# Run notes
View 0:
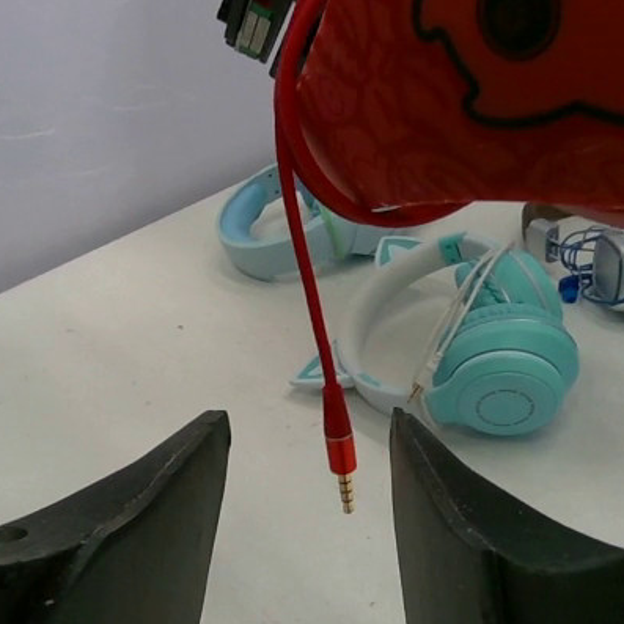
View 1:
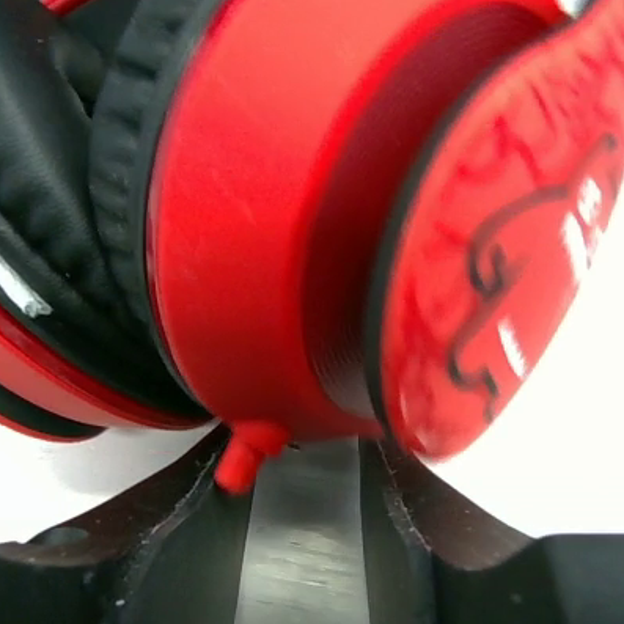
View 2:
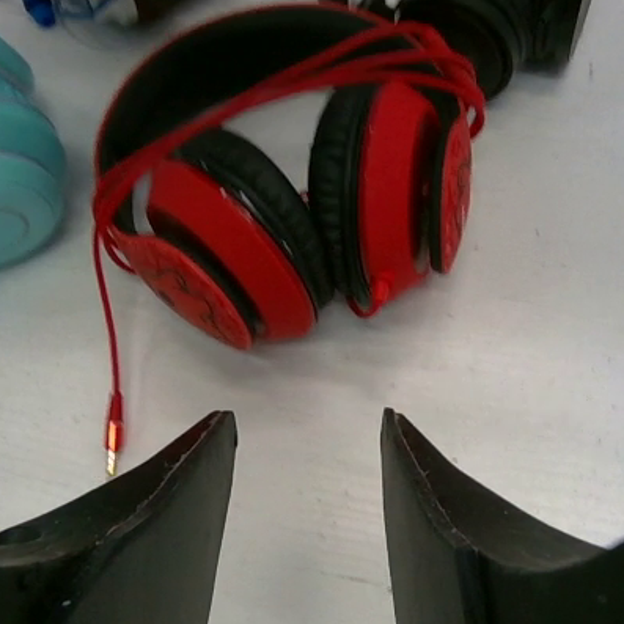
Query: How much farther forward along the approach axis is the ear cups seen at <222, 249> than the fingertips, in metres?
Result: Along the gripper's pointing direction, the ear cups seen at <222, 249> lie ahead of the fingertips by 0.081 meters.
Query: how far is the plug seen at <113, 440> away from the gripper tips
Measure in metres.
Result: The plug seen at <113, 440> lies roughly 0.142 meters from the fingertips.
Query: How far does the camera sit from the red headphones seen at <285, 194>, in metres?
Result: The red headphones seen at <285, 194> sit 0.213 meters from the camera.
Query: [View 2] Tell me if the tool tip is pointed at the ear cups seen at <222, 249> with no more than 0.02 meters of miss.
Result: Nope
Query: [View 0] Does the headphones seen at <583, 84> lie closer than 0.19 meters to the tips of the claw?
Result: Yep
